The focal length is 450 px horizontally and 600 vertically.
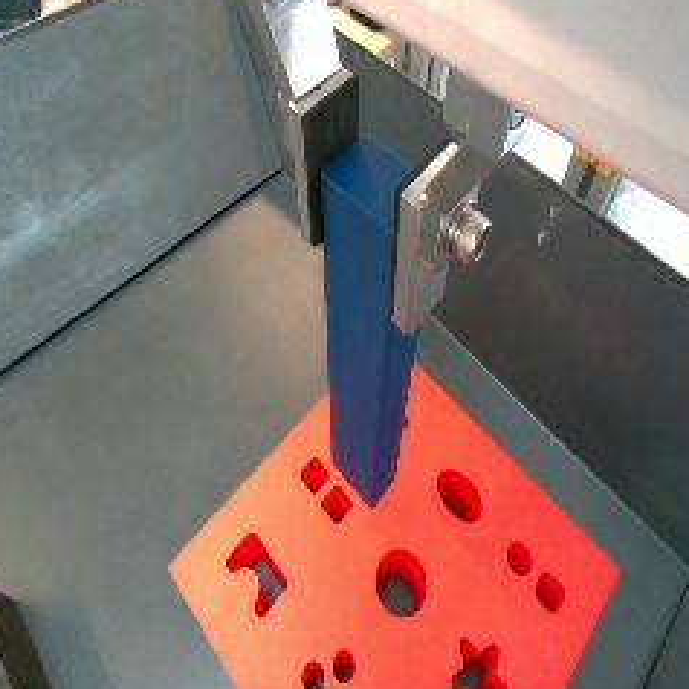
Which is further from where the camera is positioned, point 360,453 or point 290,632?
point 290,632

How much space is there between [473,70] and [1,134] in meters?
0.524

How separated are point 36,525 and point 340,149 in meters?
0.382

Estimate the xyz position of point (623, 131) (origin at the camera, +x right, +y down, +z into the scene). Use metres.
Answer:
(0.040, -0.023, 0.064)

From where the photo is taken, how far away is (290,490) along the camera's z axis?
0.340 meters

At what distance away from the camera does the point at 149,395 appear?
43.3 centimetres

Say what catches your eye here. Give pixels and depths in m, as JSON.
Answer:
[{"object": "bar", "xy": [366, 331], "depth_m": 0.162}]

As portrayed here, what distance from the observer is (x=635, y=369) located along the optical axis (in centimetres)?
35.4

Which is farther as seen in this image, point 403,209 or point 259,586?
point 259,586

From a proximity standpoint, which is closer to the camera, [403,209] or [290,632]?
[403,209]

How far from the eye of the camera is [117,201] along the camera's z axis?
489 millimetres

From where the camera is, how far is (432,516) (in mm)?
333

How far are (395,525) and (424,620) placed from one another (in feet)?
0.171

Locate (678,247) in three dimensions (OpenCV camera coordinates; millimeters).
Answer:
(294, -64, 394)

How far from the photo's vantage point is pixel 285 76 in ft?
0.395

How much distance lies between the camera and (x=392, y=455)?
0.745 ft

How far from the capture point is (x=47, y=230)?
456 millimetres

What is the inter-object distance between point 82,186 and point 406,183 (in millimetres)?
473
